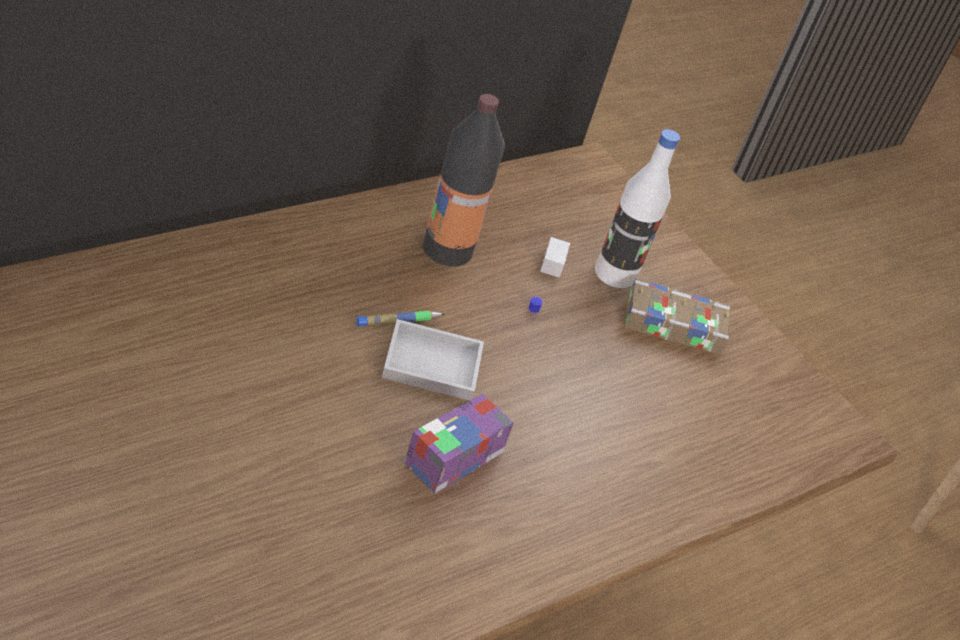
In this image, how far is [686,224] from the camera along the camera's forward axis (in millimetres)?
3501

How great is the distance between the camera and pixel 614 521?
1902 mm

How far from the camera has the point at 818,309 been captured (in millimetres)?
3366

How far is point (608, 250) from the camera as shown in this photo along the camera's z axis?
2253mm

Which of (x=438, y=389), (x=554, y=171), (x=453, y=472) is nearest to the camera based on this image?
(x=453, y=472)

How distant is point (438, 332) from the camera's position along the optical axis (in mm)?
2071

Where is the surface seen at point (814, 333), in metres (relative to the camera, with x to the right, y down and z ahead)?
(0.834, 0.034, 3.292)

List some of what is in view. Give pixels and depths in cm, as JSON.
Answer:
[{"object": "tray", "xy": [433, 360], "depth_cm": 205.0}, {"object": "bottle", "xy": [465, 186], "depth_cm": 211.0}]

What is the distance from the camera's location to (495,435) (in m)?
1.884

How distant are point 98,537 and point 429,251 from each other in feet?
2.550

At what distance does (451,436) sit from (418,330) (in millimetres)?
270

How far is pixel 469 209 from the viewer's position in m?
2.143

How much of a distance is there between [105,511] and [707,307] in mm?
1051

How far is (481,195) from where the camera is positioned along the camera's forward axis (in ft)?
6.990

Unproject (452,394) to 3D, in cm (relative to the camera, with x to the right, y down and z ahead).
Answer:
(-4.2, 11.3, 200.7)

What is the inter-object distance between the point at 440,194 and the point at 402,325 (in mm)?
234

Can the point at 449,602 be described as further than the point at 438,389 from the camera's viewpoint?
No

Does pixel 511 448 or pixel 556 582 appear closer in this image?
pixel 556 582
